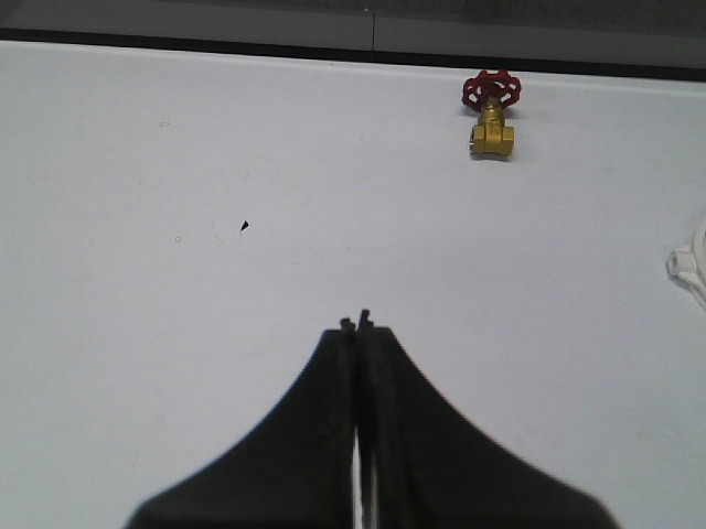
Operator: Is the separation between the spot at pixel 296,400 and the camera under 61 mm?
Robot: no
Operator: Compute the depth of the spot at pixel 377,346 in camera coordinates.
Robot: ~111 mm
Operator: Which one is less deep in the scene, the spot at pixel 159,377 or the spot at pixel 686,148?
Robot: the spot at pixel 159,377
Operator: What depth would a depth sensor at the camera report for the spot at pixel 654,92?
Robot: ~535 mm
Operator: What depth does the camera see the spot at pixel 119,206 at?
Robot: ~444 mm
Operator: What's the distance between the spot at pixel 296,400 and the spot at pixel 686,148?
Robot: ~512 mm
